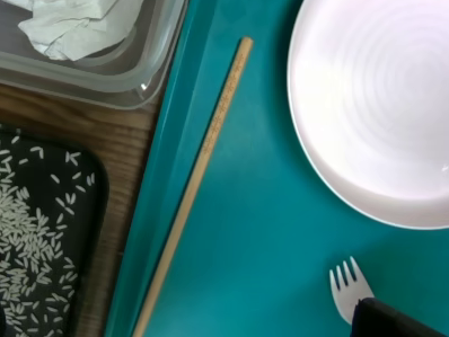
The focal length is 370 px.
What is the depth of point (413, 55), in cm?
22.6
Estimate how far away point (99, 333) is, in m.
0.24
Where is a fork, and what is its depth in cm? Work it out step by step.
Position in the image: (352, 290)
Opposite edges: (334, 299), (366, 281)
Apparent size = sqrt((366 - 334)**2 + (299 - 281)**2) = 37 px
Actual size ~ 2.4 cm
Distance = focal length * actual size / apparent size = 370 * 2.4 / 37 = 24.0 cm
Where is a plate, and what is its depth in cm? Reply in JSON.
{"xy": [412, 55], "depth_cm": 22.5}
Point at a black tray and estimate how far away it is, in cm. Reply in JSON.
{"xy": [69, 162], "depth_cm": 22.4}
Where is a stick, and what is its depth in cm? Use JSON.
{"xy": [247, 44], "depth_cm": 21.7}
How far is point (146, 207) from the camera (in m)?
0.22
